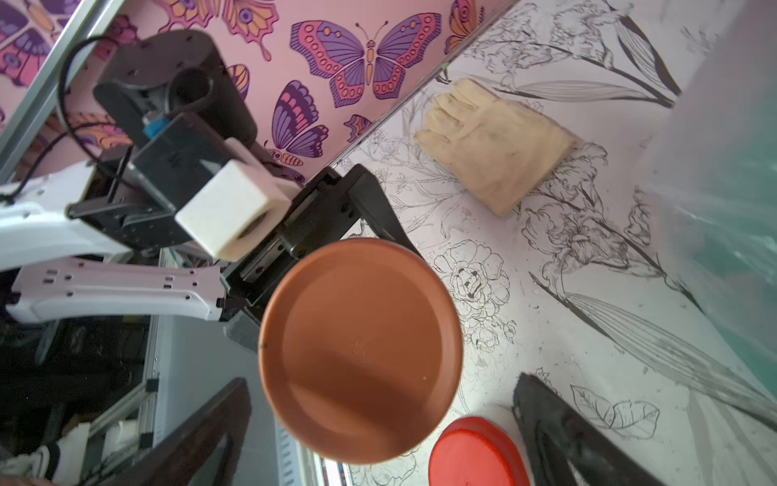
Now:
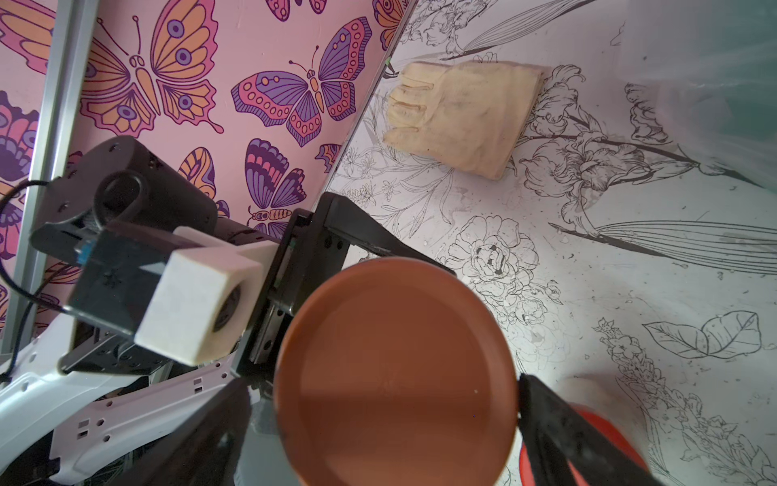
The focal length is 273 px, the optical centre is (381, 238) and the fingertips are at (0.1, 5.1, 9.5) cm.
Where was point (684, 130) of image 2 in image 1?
[665, 243]
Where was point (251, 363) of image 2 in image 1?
[239, 279]
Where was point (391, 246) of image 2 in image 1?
[396, 235]
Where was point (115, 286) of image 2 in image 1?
[174, 167]
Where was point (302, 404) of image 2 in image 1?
[285, 332]
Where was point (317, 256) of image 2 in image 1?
[331, 215]
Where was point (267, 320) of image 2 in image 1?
[267, 249]
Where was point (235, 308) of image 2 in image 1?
[255, 227]
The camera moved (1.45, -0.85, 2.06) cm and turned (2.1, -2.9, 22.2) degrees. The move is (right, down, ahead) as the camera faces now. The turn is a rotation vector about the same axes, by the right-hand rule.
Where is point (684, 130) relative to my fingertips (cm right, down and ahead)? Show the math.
Same point in image 1: (665, 243)
Lens distortion: small
With the camera's turn undone = (665, 243) rotated by (-2.1, 2.9, -22.2) degrees = (675, 138)
Shift in x = 675 - 684 = -9 px, too small to triangulate
Depth ≈ 16.6 cm
Right of the camera ≈ 18.5 cm
Down from the camera ≈ -6.1 cm
From the fingertips = (right, down, depth) - fingertips = (18.5, -6.1, 16.6) - (0.1, 5.1, 9.5) = (18.4, -11.2, 7.1) cm
Between the fingers? no
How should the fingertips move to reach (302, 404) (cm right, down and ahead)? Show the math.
Same point in image 1: (285, 332)
Lens distortion: small, but non-square pixels can throw off triangulation
Depth ≈ 9.0 cm
Right of the camera ≈ -2.6 cm
Down from the camera ≈ 5.1 cm
From the fingertips = (right, down, depth) - fingertips = (-2.6, 5.1, 9.0) - (0.1, 5.1, 9.5) = (-2.7, 0.0, -0.5) cm
Between the fingers? maybe
